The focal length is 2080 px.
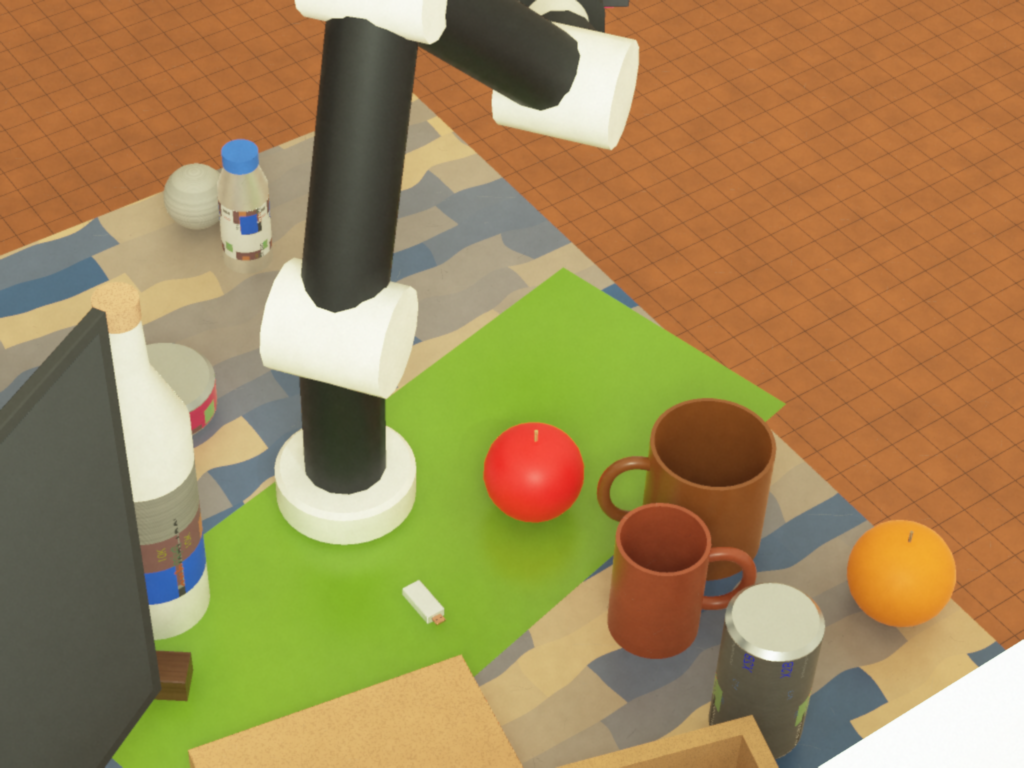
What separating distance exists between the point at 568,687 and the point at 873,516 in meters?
1.282

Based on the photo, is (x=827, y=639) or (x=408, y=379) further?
(x=408, y=379)

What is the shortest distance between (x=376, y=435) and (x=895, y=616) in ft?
1.307

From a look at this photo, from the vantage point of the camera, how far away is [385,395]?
1471 mm

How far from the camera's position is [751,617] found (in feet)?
4.520

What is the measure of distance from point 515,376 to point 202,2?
6.297 ft

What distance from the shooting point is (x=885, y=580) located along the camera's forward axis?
148.5 cm

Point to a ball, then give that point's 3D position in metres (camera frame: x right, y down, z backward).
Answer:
(193,196), at (-0.272, -0.160, -1.776)

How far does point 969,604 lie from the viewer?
2.594 m

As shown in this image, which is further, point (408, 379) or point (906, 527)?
point (408, 379)

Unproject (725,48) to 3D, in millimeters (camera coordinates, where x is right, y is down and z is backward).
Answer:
(348, -547, -3397)

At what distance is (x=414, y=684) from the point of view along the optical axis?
57.17 inches

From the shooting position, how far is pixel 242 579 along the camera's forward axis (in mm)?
1543

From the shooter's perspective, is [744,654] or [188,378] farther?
[188,378]

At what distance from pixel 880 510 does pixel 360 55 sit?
1.508 m

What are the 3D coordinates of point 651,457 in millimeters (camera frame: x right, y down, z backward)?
(101, 53, -1513)

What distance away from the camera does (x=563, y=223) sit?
3.078 metres

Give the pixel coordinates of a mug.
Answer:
(661, 599)

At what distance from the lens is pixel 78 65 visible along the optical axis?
3.311 meters
